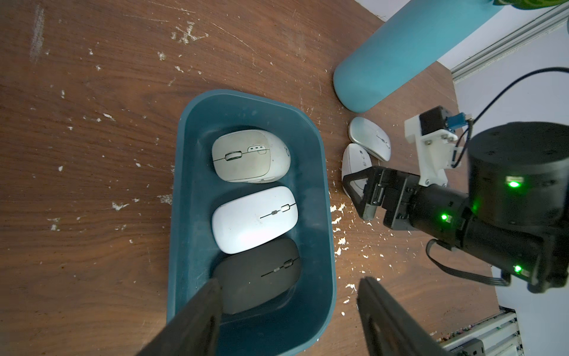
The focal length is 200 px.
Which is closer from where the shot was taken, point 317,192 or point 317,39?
point 317,192

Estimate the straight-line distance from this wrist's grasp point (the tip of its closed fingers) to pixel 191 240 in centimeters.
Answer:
15.7

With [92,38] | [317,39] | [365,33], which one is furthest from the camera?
[365,33]

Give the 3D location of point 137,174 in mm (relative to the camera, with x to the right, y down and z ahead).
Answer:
(-156, -1, 209)

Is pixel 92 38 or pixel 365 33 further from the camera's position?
pixel 365 33

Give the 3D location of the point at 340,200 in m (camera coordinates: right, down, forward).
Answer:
(0.089, 0.039, 0.333)

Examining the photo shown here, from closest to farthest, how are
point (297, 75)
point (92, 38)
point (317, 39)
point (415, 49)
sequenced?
1. point (92, 38)
2. point (415, 49)
3. point (297, 75)
4. point (317, 39)

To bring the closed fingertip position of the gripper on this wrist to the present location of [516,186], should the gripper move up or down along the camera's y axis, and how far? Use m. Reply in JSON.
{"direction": "up", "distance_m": 0.044}

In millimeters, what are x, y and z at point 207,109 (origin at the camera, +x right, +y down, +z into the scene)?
(-83, -65, 208)

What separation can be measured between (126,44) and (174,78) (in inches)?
2.20

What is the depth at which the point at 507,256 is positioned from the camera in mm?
167

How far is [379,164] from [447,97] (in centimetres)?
44.8

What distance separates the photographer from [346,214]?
1.093 feet

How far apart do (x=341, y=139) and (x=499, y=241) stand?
238 millimetres

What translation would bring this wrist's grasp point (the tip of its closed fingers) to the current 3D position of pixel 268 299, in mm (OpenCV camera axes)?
(-20, 80, 129)

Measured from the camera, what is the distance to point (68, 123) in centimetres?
19.1

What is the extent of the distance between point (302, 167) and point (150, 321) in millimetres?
223

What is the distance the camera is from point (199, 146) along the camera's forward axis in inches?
9.33

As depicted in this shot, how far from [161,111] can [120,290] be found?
176 mm

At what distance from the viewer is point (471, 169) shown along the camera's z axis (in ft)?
0.505

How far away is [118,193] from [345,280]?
1.014 ft

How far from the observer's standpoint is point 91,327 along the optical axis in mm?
173

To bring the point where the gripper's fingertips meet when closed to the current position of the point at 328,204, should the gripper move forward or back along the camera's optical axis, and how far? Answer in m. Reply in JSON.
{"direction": "forward", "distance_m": 0.144}

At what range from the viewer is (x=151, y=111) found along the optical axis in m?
0.226

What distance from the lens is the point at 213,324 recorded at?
0.093 m

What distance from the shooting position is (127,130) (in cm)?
21.2
